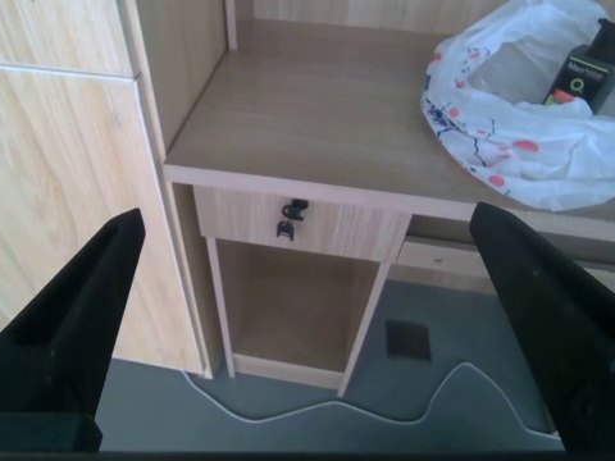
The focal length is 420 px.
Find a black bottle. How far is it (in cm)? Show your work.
Position in the image: (592, 71)
Opposite edges: (569, 54), (613, 84)
Size in the image = sqrt((613 - 569)**2 + (84 - 54)**2) = 53 px
Actual size ~ 6.5 cm
Distance from the camera = focal length * actual size / size in the image = 420 * 6.5 / 53 = 51.5 cm
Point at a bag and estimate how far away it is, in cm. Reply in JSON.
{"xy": [552, 154], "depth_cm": 47.9}
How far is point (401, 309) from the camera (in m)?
1.178
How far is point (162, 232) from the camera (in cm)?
63.5
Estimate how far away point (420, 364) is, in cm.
108.7
